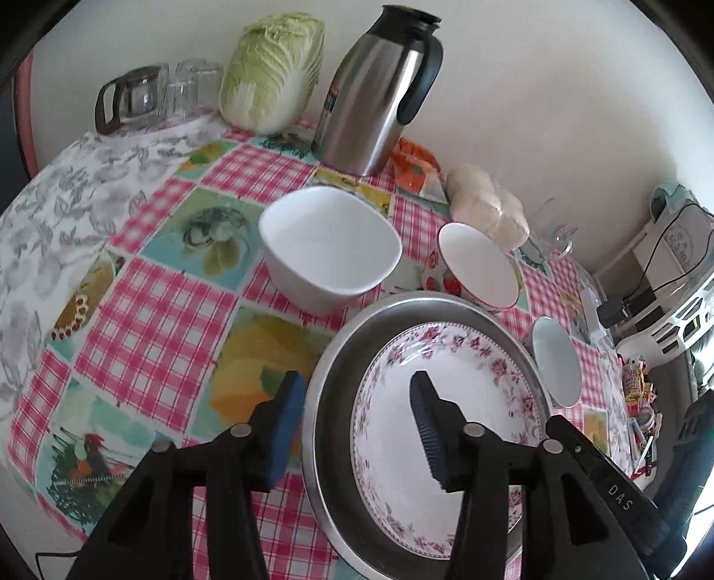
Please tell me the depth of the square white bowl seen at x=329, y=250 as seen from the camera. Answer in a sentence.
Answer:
The square white bowl seen at x=329, y=250 sits 11.1 in from the camera.
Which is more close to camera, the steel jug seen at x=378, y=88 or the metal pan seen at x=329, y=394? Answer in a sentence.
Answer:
Comparing how far the steel jug seen at x=378, y=88 and the metal pan seen at x=329, y=394 are from the camera, the nearer is the metal pan.
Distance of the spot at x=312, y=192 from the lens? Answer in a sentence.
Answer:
The distance between the lens and the spot at x=312, y=192 is 9.5 in.
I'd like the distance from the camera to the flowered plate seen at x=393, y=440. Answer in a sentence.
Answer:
Along the camera's viewing axis, the flowered plate seen at x=393, y=440 is 6.5 in out.
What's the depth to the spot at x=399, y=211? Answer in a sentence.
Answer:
The depth of the spot at x=399, y=211 is 14.7 in.
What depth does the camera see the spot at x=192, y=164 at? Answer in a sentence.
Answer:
The distance between the lens and the spot at x=192, y=164 is 11.8 in.
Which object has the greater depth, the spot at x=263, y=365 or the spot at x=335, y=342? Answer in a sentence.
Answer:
Of the spot at x=263, y=365 and the spot at x=335, y=342, the one with the larger depth is the spot at x=263, y=365.
